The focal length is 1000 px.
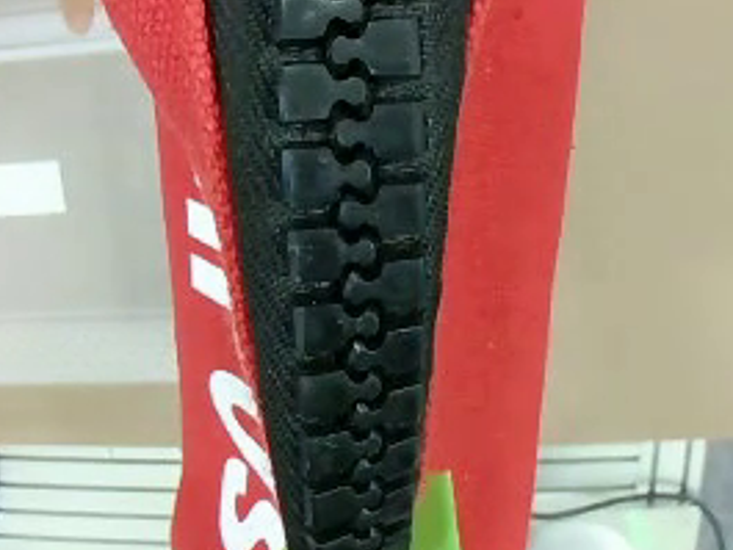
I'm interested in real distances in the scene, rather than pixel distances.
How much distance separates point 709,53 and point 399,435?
55.8cm

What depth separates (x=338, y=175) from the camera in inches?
3.36

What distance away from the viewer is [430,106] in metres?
0.084

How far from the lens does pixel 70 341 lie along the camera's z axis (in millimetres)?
644

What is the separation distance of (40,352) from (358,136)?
59.0 centimetres

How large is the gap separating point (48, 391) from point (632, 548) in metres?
0.524

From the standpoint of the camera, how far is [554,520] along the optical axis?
858 millimetres

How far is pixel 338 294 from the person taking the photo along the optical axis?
0.090m

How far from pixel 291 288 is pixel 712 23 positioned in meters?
0.565

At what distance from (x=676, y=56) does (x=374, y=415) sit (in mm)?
553

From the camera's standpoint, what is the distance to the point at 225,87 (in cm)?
8.8

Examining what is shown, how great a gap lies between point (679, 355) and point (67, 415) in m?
0.436

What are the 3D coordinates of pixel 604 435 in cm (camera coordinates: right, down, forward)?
(16.9, 11.5, 69.6)

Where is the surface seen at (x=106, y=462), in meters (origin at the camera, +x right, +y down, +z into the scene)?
(-0.236, 0.171, 0.882)

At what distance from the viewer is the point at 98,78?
0.607m

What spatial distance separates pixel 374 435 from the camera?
9.9 centimetres

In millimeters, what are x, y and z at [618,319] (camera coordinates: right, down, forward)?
(169, 30, 661)

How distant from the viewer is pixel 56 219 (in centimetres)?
64.4
